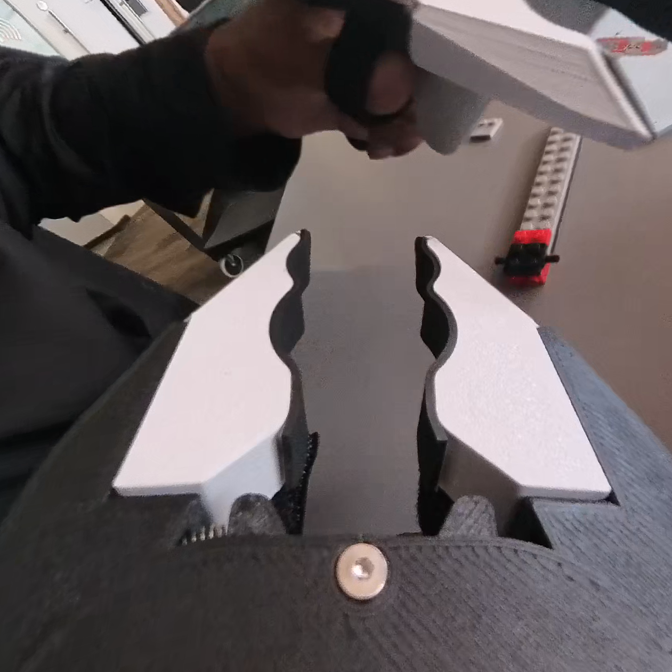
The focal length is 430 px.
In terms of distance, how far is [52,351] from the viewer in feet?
0.821

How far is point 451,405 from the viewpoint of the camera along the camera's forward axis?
3.06 inches

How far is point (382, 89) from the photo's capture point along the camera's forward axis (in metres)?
0.129

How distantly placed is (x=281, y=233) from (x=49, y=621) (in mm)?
325

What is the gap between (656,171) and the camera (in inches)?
6.89

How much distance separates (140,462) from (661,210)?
20.4 cm

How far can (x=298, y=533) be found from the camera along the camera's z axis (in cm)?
19.4

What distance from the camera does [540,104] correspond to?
3.82 inches

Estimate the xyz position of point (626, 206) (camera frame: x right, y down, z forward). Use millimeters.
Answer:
(130, -59, 176)

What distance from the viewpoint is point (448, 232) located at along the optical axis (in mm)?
236

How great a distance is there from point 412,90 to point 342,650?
138 mm

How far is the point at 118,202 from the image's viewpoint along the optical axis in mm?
320

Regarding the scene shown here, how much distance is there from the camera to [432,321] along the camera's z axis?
106mm

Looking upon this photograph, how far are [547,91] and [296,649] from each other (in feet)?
0.380

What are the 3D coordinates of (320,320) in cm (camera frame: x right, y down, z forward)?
(-0.8, -1.3, 26.3)

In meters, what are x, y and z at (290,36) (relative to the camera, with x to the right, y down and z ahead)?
(-0.018, -0.125, 0.163)

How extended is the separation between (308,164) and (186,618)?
0.407 m

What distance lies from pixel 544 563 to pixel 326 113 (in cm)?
19.0
